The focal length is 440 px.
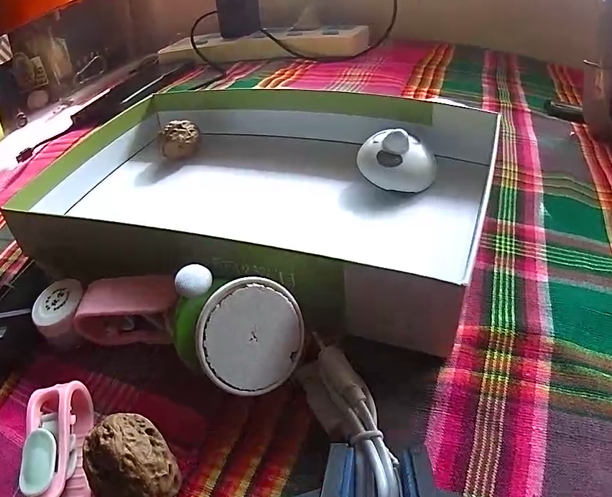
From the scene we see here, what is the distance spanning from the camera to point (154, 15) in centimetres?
63.0

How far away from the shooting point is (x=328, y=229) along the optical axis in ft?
0.67

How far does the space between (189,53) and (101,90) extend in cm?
13.4

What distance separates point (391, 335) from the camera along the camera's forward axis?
0.15 m

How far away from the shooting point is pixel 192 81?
1.480 ft

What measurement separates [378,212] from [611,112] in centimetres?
21.4

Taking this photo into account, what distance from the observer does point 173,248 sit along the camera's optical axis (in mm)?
163

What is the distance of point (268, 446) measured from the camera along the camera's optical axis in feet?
0.42

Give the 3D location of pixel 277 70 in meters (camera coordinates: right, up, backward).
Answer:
(-0.033, 0.184, -0.428)

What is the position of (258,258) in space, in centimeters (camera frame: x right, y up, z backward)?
(-1.6, -0.3, -14.8)

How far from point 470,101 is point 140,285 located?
0.977 ft

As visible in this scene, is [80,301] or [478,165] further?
[478,165]

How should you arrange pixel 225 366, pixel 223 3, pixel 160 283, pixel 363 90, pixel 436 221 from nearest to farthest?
1. pixel 225 366
2. pixel 160 283
3. pixel 436 221
4. pixel 363 90
5. pixel 223 3

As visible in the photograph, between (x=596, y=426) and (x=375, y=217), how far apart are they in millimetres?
134

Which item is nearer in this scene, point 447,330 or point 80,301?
point 447,330

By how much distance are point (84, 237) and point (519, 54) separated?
0.53m

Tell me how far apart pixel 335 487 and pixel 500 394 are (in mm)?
72

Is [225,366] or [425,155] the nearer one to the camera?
[225,366]

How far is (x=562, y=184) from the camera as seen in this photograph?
0.23 m

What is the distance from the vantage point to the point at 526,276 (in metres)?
0.17

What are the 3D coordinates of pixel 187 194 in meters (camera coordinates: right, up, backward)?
(-0.068, 0.033, -0.248)

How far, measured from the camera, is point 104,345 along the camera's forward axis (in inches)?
6.65

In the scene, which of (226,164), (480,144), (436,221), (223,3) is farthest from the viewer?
(223,3)
